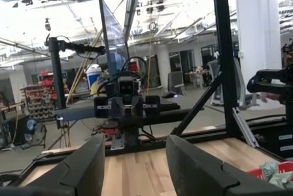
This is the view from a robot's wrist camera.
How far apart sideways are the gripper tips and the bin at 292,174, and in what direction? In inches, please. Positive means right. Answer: 10.6
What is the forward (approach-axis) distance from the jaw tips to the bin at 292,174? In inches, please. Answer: 7.2
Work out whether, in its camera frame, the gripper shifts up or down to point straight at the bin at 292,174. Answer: down
